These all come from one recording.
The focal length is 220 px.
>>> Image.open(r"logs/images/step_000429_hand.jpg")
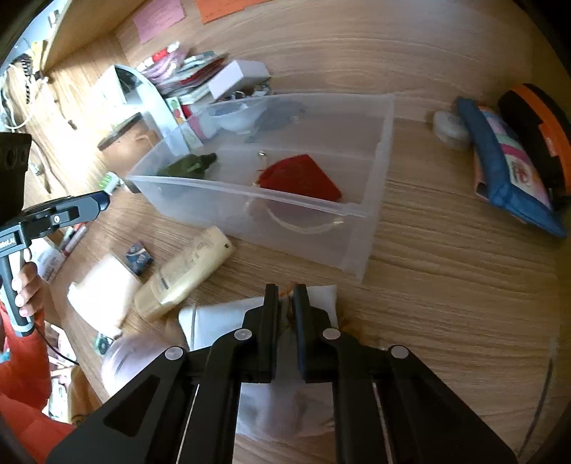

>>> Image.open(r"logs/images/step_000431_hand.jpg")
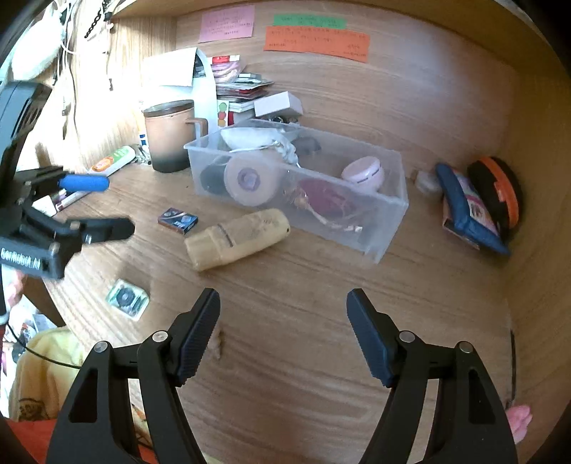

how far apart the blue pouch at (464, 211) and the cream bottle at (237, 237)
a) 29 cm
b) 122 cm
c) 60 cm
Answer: a
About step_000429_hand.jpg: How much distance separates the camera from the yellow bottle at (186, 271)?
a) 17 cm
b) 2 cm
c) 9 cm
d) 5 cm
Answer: a
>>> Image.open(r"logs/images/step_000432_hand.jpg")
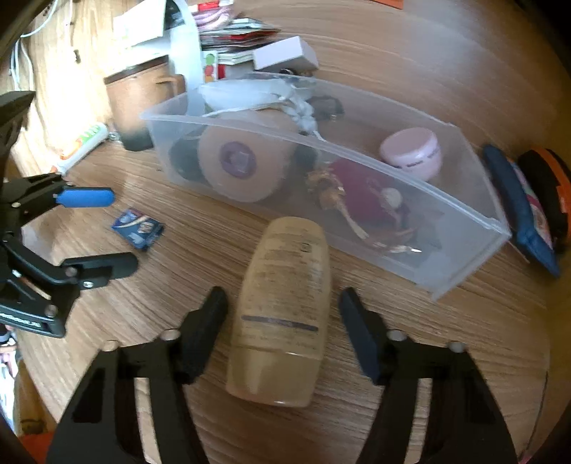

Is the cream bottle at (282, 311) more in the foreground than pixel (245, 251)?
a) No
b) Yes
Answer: b
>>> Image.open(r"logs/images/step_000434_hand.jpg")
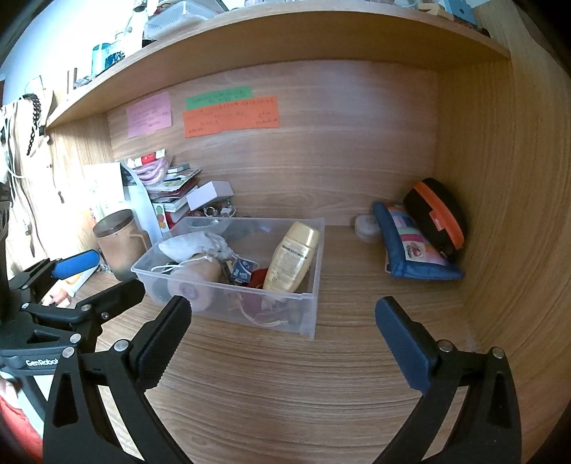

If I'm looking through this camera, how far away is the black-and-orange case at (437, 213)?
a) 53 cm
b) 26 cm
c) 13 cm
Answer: b
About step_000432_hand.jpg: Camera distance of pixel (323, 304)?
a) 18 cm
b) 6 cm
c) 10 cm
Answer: c
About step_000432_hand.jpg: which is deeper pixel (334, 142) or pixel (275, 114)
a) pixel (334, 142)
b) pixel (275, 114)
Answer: a
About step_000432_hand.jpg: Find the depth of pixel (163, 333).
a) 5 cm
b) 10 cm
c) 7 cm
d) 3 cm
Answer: c
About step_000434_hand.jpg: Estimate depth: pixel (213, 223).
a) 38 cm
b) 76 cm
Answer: a
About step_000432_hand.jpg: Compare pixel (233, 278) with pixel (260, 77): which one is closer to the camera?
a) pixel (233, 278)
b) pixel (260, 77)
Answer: a
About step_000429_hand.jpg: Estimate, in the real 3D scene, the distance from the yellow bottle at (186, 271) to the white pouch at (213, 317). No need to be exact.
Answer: 6 cm
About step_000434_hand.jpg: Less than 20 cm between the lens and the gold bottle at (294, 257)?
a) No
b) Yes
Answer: a
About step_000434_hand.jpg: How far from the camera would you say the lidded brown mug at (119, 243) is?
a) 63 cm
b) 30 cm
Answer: b
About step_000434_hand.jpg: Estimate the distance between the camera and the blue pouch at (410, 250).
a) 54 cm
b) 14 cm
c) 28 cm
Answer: c
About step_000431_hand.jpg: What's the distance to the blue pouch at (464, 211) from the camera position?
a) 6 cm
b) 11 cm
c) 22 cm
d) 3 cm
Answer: c
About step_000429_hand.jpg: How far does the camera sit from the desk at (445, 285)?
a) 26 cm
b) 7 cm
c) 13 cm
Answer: c
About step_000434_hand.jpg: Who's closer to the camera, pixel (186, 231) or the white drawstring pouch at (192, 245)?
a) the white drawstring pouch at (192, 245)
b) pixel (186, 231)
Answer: a
